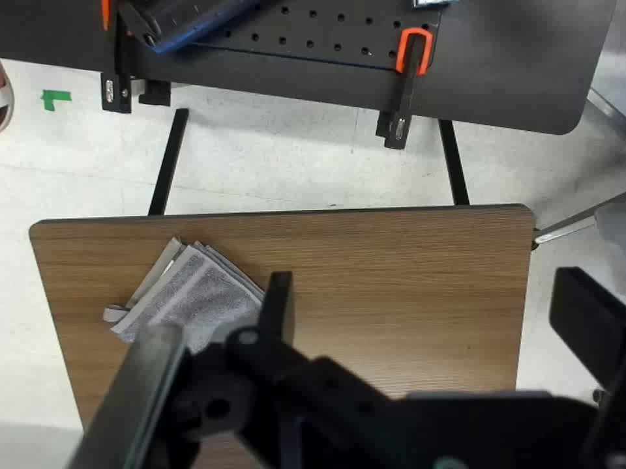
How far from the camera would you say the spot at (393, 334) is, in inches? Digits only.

24.9

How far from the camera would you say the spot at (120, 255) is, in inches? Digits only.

24.7

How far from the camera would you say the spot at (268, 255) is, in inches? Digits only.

23.9

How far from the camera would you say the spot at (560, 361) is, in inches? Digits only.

57.2

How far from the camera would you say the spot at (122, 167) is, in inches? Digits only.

51.8

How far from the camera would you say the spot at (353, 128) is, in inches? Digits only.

48.1

